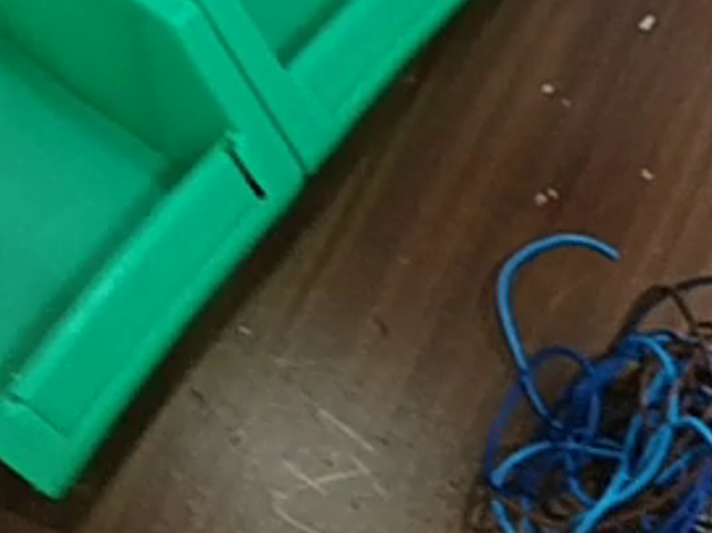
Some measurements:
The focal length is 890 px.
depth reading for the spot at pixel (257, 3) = 329 mm
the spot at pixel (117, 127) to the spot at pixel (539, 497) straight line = 184 mm
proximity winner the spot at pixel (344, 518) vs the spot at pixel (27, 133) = the spot at pixel (344, 518)
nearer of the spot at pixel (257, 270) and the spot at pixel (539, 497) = the spot at pixel (539, 497)
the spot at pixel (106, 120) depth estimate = 302 mm
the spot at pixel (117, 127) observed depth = 301 mm
